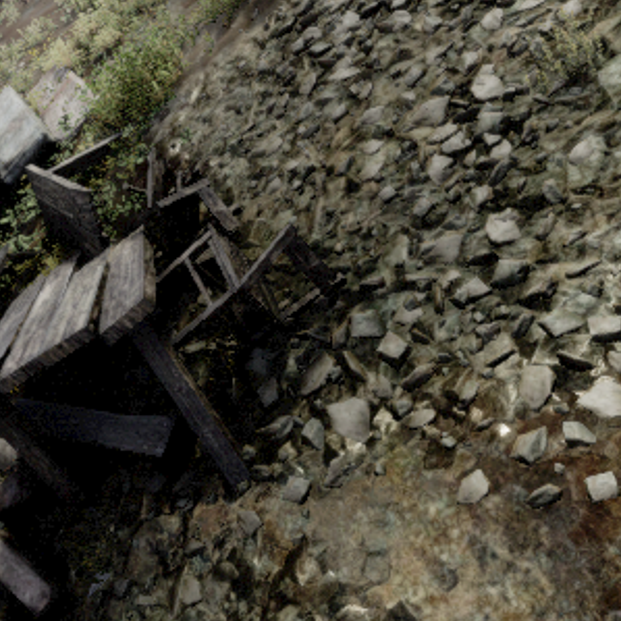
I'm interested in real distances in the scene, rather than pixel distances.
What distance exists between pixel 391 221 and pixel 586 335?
1480 millimetres

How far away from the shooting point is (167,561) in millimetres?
3853

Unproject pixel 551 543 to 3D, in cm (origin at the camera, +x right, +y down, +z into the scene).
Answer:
(100, 99, 283)

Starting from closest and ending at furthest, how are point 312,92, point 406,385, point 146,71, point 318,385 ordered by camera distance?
point 406,385
point 318,385
point 312,92
point 146,71

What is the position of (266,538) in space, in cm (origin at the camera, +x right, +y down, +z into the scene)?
(-25, 126, 357)

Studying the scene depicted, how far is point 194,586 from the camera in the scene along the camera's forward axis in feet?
11.9

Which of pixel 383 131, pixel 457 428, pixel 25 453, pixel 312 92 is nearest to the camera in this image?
pixel 457 428

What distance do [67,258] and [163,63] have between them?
7.89ft

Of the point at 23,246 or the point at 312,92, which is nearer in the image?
the point at 312,92

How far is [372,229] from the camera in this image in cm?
433

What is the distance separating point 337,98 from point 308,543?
3379 millimetres

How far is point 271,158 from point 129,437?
246 cm

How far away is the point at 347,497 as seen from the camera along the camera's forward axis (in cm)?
344

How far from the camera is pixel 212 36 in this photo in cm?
698

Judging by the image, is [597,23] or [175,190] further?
[175,190]

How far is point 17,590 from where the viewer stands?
4114mm

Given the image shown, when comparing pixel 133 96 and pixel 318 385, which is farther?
pixel 133 96

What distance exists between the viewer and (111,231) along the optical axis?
6.12 m

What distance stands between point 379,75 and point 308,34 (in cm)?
114

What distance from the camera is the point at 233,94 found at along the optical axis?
616 cm

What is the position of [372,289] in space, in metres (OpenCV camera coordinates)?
(0.36, -0.11, 4.06)

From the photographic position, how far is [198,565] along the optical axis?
3719 millimetres

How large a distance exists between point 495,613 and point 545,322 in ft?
4.44
